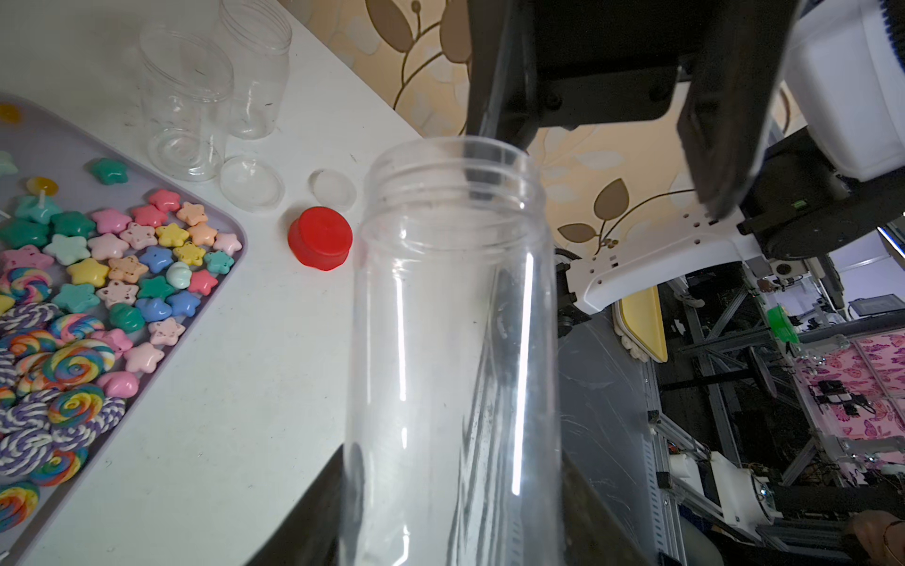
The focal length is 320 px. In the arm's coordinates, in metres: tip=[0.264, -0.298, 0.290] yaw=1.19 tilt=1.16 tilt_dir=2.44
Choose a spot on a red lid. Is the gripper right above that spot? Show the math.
Red lid: pixel (318, 230)
Spot straight below the gripper: (271, 490)
Error right in the image ≈ -0.025 m (as if seen from straight overhead; perspective puts the point's pixel right of the landing spot)
Error up in the image ≈ 0.240 m
Image right, in the arm's axes = (cos(yaw), sin(yaw)) = (cos(1.19), sin(1.19)) = (0.372, 0.928)
Image up, in the arm's axes = (-sin(yaw), cos(yaw)) = (-0.928, 0.372)
Move = error right × image right + error up × image up = -0.025 × (0.372, 0.928) + 0.240 × (-0.928, 0.372) = (-0.232, 0.066) m
Target = tip + move = (0.264, -0.298) + (-0.232, 0.066) = (0.032, -0.232) m
Length of the move = √((-0.232)² + 0.066²) = 0.241 m
Lined up (within 0.02 m)? 0.241 ≥ 0.02, so no
